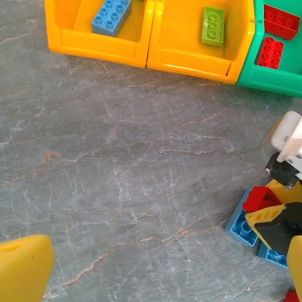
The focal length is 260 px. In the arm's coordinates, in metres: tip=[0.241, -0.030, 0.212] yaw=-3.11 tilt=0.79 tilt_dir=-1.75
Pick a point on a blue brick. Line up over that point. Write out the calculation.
Blue brick: pixel (112, 13)
Spot straight below the gripper: (136, 241)
Offset right in the image ≈ -0.042 m
Offset up in the image ≈ 0.290 m
Image right, in the arm's axes = (cos(yaw), sin(yaw)) = (cos(-3.11), sin(-3.11)) = (-1.000, -0.032)
Image up, in the arm's axes = (-sin(yaw), cos(yaw)) = (0.032, -1.000)
Move = offset right * image right + offset up * image up = -0.042 * (-1.000, -0.032) + 0.290 * (0.032, -1.000) = (0.051, -0.289) m
Target = tip + move = (0.241, -0.030) + (0.051, -0.289) = (0.292, -0.319) m
Length of the move = sqrt(0.051^2 + (-0.289)^2) = 0.293 m
Lined up already (within 0.02 m)? 0.293 >= 0.02, so no
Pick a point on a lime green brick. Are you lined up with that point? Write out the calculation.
Lime green brick: pixel (213, 25)
Spot straight below the gripper: (136, 241)
Offset right in the image ≈ 0.106 m
Offset up in the image ≈ 0.306 m
Image right, in the arm's axes = (cos(yaw), sin(yaw)) = (cos(-3.11), sin(-3.11)) = (-1.000, -0.032)
Image up, in the arm's axes = (-sin(yaw), cos(yaw)) = (0.032, -1.000)
Move = offset right * image right + offset up * image up = 0.106 * (-1.000, -0.032) + 0.306 * (0.032, -1.000) = (-0.096, -0.309) m
Target = tip + move = (0.241, -0.030) + (-0.096, -0.309) = (0.145, -0.339) m
Length of the move = sqrt((-0.096)^2 + (-0.309)^2) = 0.324 m
Lined up (within 0.02 m)? 0.324 >= 0.02, so no
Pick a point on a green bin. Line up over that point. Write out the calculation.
Green bin: pixel (286, 85)
Spot straight below the gripper: (136, 241)
Offset right in the image ≈ 0.192 m
Offset up in the image ≈ 0.194 m
Image right, in the arm's axes = (cos(yaw), sin(yaw)) = (cos(-3.11), sin(-3.11)) = (-1.000, -0.032)
Image up, in the arm's axes = (-sin(yaw), cos(yaw)) = (0.032, -1.000)
Move = offset right * image right + offset up * image up = 0.192 * (-1.000, -0.032) + 0.194 * (0.032, -1.000) = (-0.186, -0.200) m
Target = tip + move = (0.241, -0.030) + (-0.186, -0.200) = (0.055, -0.230) m
Length of the move = sqrt((-0.186)^2 + (-0.200)^2) = 0.273 m
Lined up already (within 0.02 m)? 0.273 >= 0.02, so no
